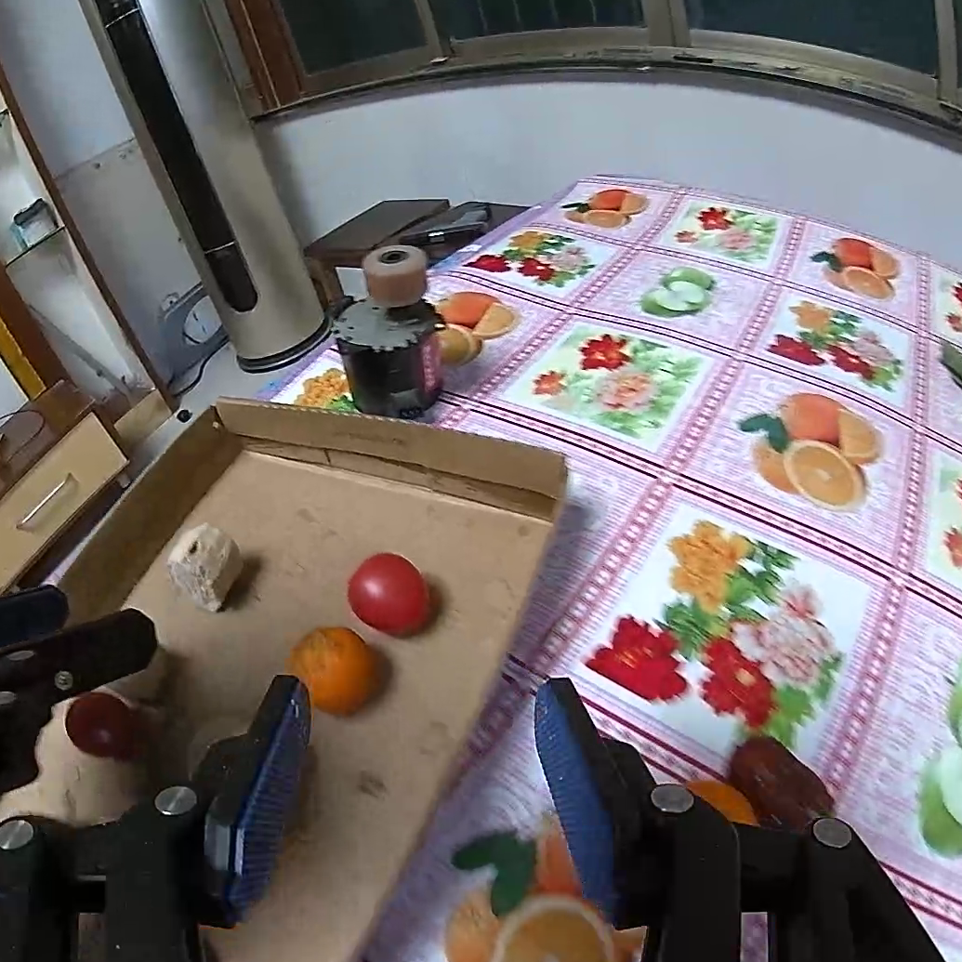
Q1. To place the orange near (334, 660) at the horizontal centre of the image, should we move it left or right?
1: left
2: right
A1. 2

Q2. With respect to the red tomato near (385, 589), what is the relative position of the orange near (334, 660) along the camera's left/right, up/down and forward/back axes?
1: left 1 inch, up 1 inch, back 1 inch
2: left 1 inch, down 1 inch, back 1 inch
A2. 2

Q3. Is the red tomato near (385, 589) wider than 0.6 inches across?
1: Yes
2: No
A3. 1

